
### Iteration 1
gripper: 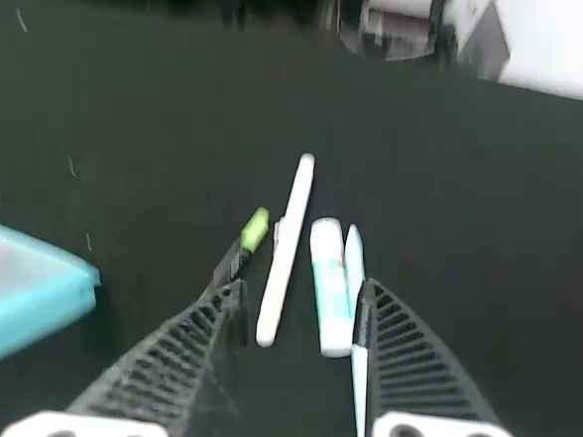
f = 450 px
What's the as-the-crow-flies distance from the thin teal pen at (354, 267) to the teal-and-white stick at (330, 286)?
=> ~0.023 m
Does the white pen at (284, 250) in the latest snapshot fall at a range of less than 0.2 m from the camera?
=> no

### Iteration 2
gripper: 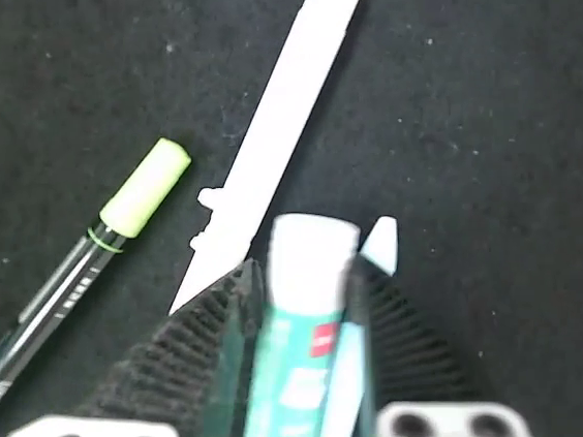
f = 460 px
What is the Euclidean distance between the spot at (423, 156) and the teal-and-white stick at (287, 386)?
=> My estimate is 0.074 m.
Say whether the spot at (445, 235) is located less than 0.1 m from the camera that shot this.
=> no
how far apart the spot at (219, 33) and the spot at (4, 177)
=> ~0.068 m
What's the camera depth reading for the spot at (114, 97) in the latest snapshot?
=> The spot at (114, 97) in the latest snapshot sits about 0.124 m away.
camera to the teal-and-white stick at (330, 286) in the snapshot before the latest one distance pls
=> Estimated at 0.288 m.
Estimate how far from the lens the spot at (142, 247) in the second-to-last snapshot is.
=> I'd say 0.295 m.
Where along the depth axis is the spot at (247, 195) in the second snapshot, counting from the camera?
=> Estimated at 0.128 m.
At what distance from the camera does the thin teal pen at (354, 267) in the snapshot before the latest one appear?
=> I'd estimate 0.299 m.
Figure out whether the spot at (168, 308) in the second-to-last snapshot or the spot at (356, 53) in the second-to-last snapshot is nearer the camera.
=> Looks like the spot at (168, 308) in the second-to-last snapshot.
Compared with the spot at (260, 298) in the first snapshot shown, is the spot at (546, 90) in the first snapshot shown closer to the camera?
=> no
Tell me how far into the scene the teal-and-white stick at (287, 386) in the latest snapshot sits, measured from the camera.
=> Approximately 0.128 m.
